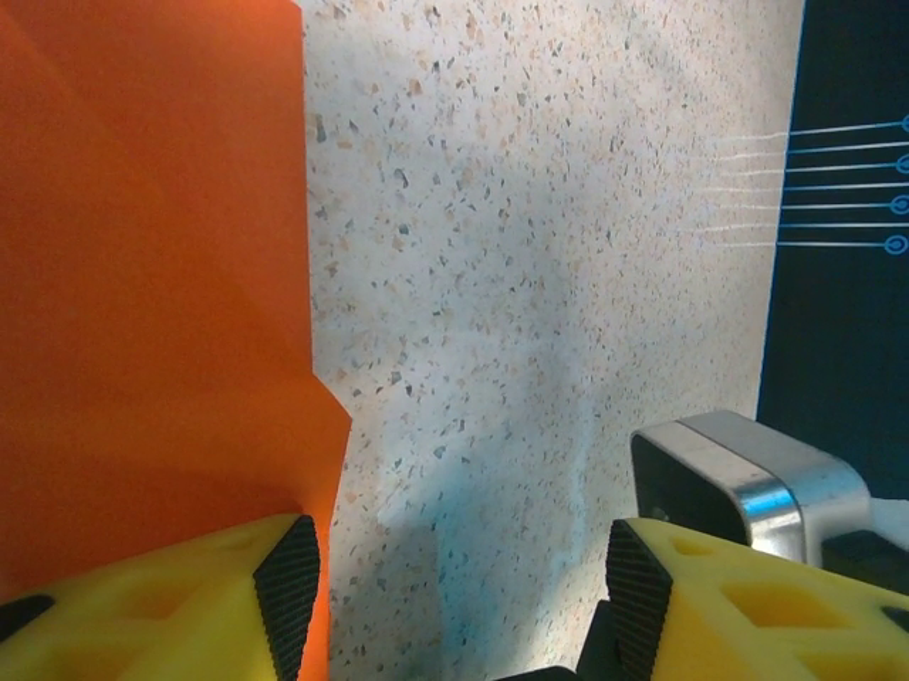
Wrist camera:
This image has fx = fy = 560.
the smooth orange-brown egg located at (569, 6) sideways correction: smooth orange-brown egg not found
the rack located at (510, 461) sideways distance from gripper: not in the image
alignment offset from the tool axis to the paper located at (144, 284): 0.044 meters left and 0.045 meters up
